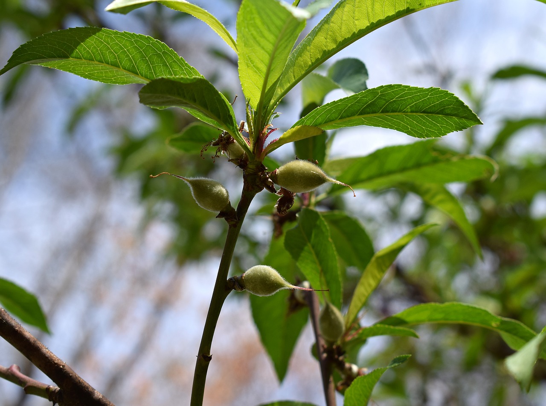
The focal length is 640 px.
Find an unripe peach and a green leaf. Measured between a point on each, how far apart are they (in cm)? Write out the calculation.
Unripe peach: at (300, 177), depth ≈ 18.6 cm
Green leaf: at (397, 110), depth ≈ 19.8 cm
Difference across the image ≈ 3.7 cm
Depth difference = 19.8 - 18.6 = 1.2 cm
Distance = √(difference across the image² + depth difference²) = √(3.7² + 1.2²) = 3.9 cm
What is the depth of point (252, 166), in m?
0.19
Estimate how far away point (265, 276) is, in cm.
18.1
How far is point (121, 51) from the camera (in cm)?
19.1
